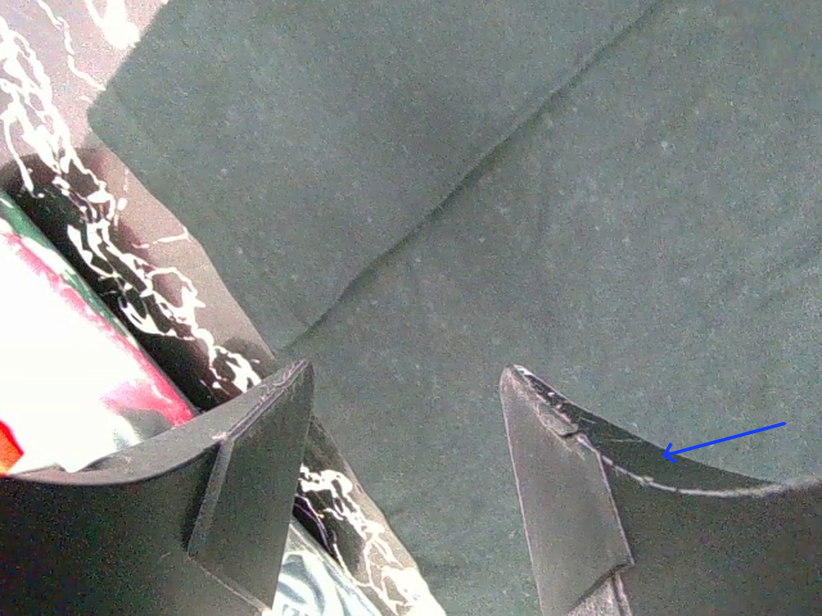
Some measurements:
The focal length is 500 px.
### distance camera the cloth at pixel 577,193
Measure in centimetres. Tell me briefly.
18.6 centimeters or so.

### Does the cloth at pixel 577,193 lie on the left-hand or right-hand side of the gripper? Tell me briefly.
Right, judging by the image.

